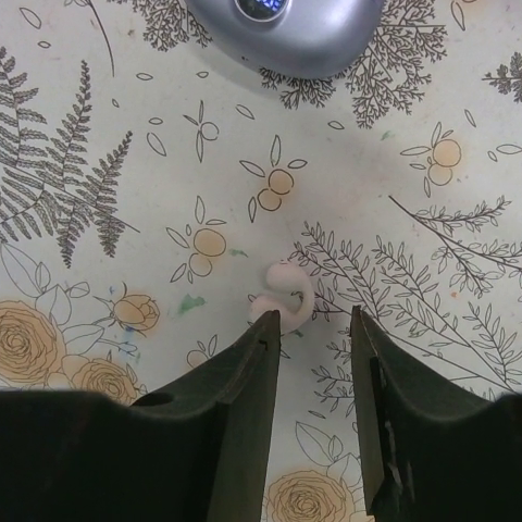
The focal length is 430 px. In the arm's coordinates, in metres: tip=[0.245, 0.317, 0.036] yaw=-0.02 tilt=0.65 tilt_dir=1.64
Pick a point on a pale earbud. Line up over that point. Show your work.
Pale earbud: at (286, 277)
Spot straight below the gripper: (319, 302)
Gap right in the image ≈ -0.013 m
Gap up in the image ≈ 0.011 m
Image right, in the arm's axes = (cos(yaw), sin(yaw)) = (cos(-0.02), sin(-0.02)) = (1.000, -0.020)
Image up, in the arm's axes = (-sin(yaw), cos(yaw)) = (0.020, 1.000)
Move = gap right · image right + gap up · image up = -0.013 · (1.000, -0.020) + 0.011 · (0.020, 1.000) = (-0.013, 0.011) m
Goal = tip + move = (0.245, 0.317) + (-0.013, 0.011) = (0.232, 0.328) m
Distance to move = √((-0.013)² + 0.011²) = 0.017 m
Already lined up (within 0.02 m)? 0.017 < 0.02, so yes
